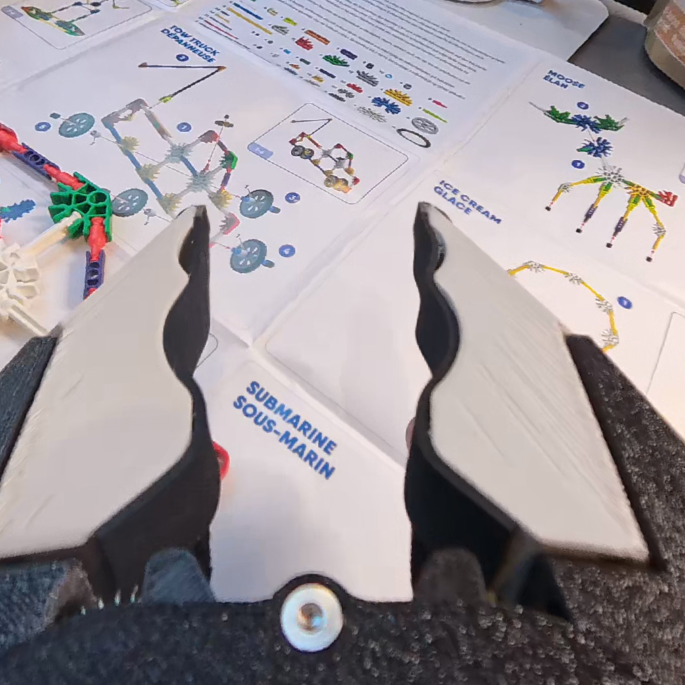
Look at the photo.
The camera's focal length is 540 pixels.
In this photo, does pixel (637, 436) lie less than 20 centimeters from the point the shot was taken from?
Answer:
Yes.
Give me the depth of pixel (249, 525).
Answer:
Maybe 17.0 centimeters.
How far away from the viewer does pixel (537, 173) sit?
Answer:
Depth: 28.1 centimeters.
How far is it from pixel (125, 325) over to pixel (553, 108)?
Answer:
The distance is about 30.5 centimeters.
